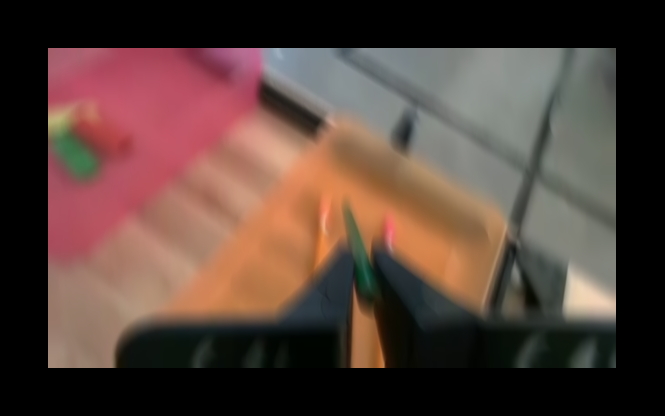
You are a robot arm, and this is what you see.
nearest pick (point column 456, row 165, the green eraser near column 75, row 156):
The green eraser near column 75, row 156.
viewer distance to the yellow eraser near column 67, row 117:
27 cm.
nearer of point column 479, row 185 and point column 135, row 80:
Point column 135, row 80.
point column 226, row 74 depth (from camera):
34 cm.
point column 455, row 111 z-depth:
179 cm.
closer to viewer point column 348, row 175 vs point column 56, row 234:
Point column 56, row 234.
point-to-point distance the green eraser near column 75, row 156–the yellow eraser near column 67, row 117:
4 cm.
